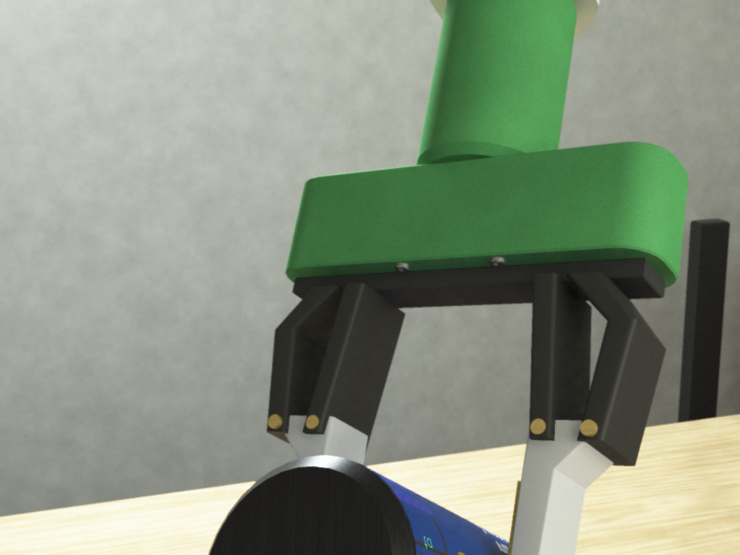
Q1. Out of the point at (383, 367) and the point at (375, 489), which is closer in?
A1. point at (375, 489)

Q2. What's the z-distance of the point at (511, 546) from the camera (inches)? A rough figure will do.
A2. 14

Q3. Check: the point at (230, 552) nearer than 6 inches to camera? Yes or no?
A3. No

